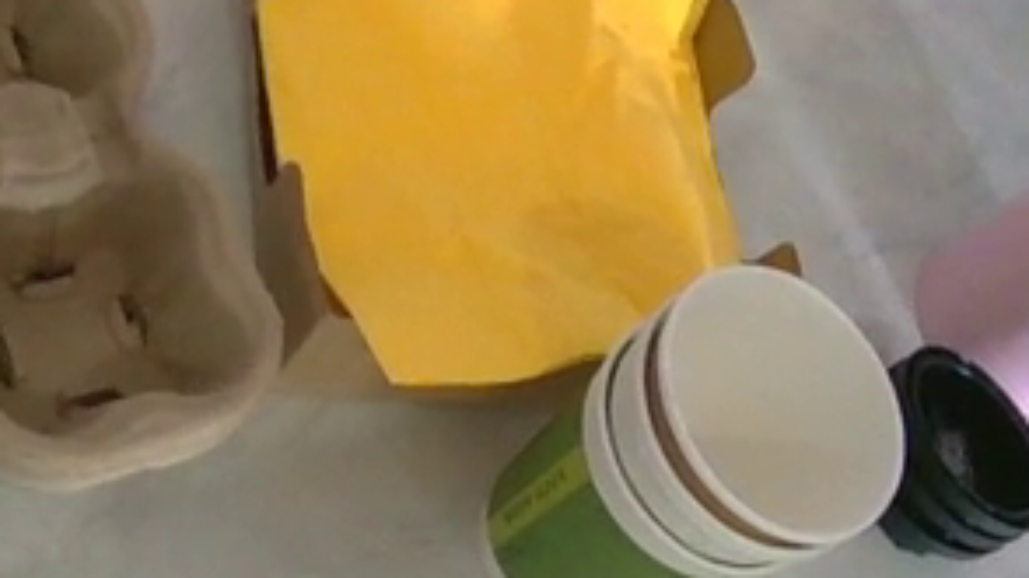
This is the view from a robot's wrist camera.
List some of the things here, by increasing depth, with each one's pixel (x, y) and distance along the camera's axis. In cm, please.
1. paper cup: [649, 460]; 39.5 cm
2. paper cup: [778, 411]; 40.5 cm

